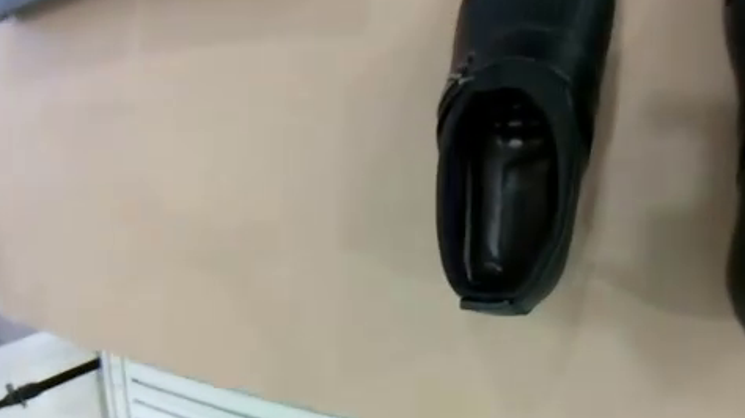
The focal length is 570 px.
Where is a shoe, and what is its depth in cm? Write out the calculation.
Position in the image: (519, 102)
Endpoints: (447, 89), (594, 114)
Size in the image = sqrt((594 - 447)**2 + (114 - 89)**2) = 149 px
Real size ~ 7.3 cm
Distance from the camera = focal length * real size / size in the image = 570 * 7.3 / 149 = 27.9 cm
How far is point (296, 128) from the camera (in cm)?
38.2
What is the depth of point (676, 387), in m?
0.344
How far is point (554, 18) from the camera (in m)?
0.261
